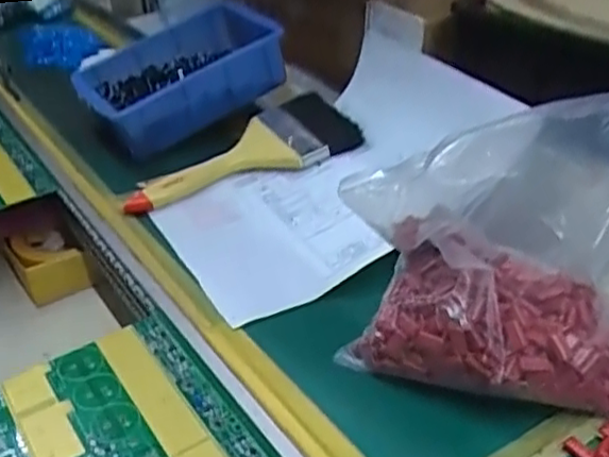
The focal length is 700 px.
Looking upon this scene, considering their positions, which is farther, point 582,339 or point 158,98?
point 158,98

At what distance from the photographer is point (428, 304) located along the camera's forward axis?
1.356ft

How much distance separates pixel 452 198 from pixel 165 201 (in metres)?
0.297

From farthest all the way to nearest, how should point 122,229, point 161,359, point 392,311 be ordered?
point 122,229 > point 161,359 > point 392,311

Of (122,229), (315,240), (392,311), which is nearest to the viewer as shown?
(392,311)

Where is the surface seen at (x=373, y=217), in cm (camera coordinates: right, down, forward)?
(4.1, -0.7, 41.0)

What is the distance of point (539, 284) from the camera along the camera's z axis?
42.8cm

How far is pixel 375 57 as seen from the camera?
638 mm

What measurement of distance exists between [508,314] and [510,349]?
0.020m

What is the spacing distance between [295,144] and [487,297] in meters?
0.261

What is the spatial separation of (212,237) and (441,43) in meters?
0.256

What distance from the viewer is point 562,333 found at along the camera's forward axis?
39.1 centimetres

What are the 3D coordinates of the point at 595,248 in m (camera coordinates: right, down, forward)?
(0.156, 0.011, 0.375)

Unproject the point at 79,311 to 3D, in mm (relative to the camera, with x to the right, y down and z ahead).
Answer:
(-230, 85, 707)

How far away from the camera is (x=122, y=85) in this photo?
29.02 inches

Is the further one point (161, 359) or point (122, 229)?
point (122, 229)

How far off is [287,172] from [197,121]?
14.6cm

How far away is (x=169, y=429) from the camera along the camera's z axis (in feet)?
1.375

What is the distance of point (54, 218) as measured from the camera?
69.3cm

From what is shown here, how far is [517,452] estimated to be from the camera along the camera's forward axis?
38.8 cm

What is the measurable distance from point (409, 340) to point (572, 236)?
0.109 meters

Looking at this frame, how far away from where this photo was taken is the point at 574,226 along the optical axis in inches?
15.28

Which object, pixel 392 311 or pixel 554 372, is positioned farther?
pixel 392 311
